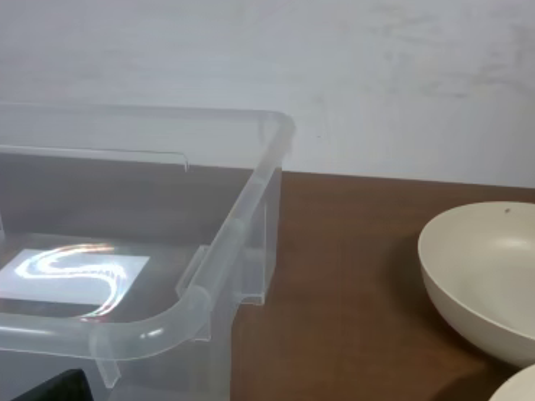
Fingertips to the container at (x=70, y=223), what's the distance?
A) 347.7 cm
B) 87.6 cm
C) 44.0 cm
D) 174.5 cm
C)

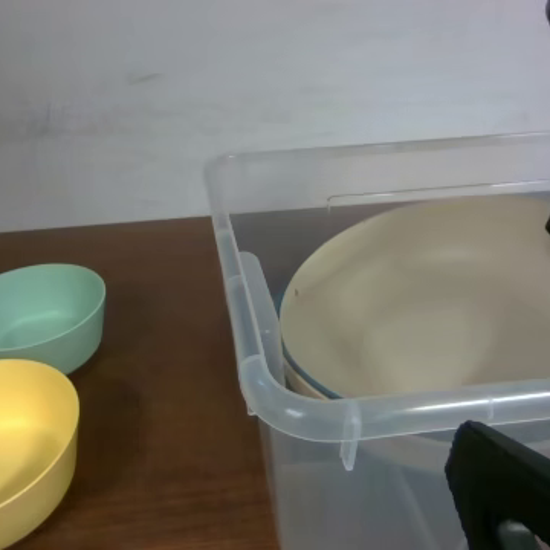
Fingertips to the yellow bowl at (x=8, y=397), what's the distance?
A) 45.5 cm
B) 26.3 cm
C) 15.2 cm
B)

